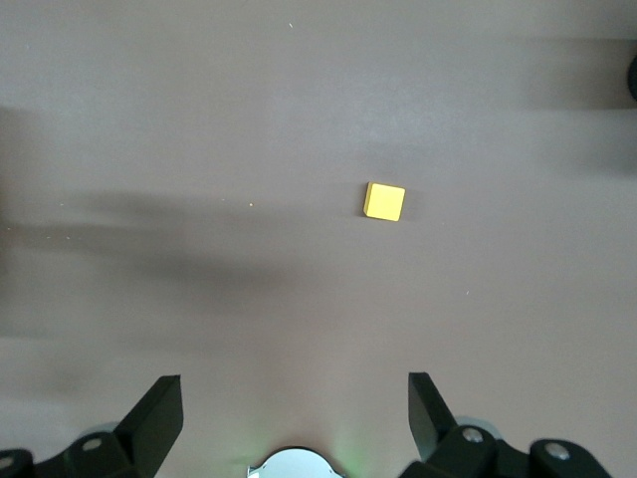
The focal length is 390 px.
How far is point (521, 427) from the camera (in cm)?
70.8
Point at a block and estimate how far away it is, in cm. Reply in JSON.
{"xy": [383, 200], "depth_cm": 57.9}
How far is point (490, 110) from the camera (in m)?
0.589
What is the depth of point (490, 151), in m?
0.603
